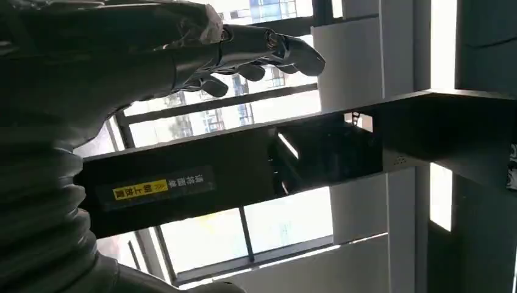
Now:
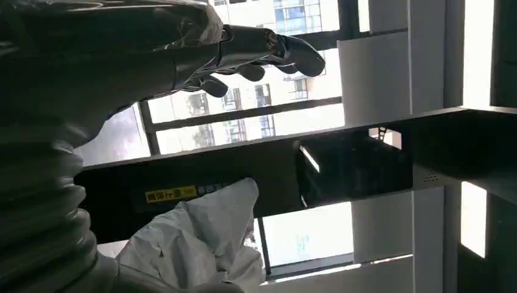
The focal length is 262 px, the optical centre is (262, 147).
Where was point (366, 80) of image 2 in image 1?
[340, 66]
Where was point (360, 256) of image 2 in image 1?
[339, 238]
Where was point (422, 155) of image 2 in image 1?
[393, 138]
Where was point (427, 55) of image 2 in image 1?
[397, 40]
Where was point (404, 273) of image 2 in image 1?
[380, 250]
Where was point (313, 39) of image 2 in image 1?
[288, 25]
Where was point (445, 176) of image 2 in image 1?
[413, 158]
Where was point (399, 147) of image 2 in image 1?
[371, 131]
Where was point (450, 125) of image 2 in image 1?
[419, 108]
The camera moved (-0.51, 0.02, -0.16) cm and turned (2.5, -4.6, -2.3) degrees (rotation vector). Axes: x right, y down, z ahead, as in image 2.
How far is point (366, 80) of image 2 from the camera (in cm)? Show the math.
Match in image 1: (340, 66)
Lens distortion: small
Corrected for the turn = (340, 66) rotated by (-2.5, 4.6, 2.3) degrees = (365, 80)
Disparity in x = 365 − 366 = -1 px, too small to triangulate
Estimated depth ≈ 222.2 cm
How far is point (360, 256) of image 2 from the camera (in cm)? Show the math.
Match in image 1: (339, 238)
Lens distortion: small
Corrected for the turn = (339, 238) rotated by (-2.5, 4.6, 2.3) degrees = (360, 257)
Disparity in y = 257 − 256 = 1 px, too small to triangulate
Estimated depth ≈ 248.7 cm
